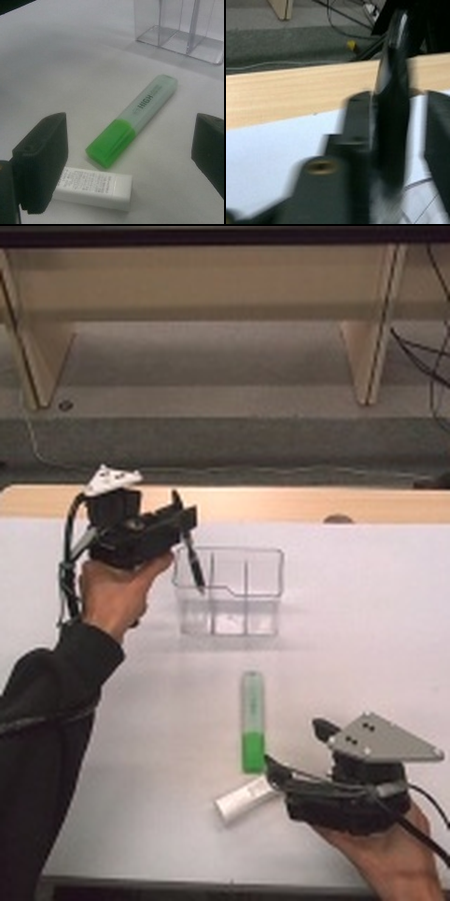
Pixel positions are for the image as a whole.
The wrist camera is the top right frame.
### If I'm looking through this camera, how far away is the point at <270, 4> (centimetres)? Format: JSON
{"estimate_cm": 181}

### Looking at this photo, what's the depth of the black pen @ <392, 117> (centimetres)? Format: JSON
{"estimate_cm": 9}

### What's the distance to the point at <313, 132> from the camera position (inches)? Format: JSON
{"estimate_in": 12}

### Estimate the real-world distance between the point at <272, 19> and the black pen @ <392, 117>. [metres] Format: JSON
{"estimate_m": 1.74}

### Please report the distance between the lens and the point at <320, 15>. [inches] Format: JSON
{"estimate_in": 73}

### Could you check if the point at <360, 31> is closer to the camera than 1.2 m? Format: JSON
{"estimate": false}

